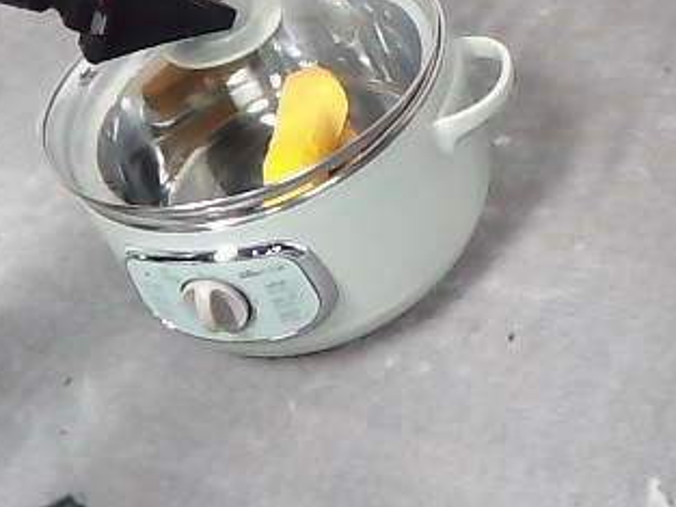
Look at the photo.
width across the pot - 8.9 inches
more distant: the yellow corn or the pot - the yellow corn
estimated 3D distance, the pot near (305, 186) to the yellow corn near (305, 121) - 5.2 inches
